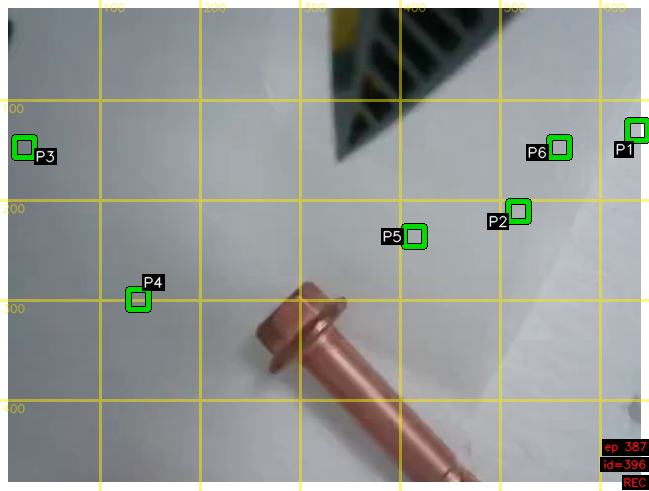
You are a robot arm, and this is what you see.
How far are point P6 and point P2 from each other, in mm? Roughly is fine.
Roughly 33 millimetres
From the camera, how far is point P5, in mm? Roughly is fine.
Roughly 199 millimetres
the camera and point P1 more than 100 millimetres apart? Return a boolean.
True
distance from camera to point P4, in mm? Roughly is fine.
Roughly 194 millimetres
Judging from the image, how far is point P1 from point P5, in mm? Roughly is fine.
Roughly 107 millimetres
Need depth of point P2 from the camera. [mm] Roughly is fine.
Roughly 197 millimetres
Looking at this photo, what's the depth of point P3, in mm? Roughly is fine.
Roughly 194 millimetres
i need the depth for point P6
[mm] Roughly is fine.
Roughly 197 millimetres
